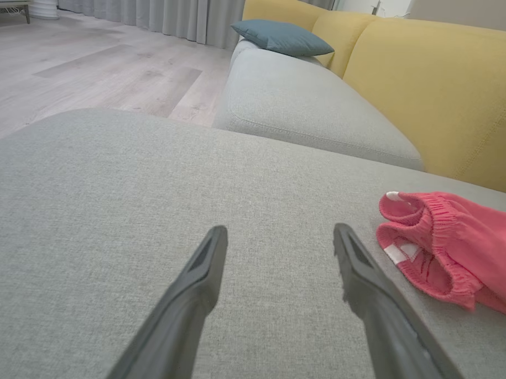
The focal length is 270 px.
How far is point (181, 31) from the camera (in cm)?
313.2
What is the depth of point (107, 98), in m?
1.29
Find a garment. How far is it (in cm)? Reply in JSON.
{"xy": [476, 253], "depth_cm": 21.5}
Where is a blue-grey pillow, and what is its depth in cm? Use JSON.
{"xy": [277, 36], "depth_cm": 148.9}
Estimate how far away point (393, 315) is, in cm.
6.8
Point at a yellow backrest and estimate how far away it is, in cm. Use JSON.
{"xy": [493, 96], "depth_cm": 60.1}
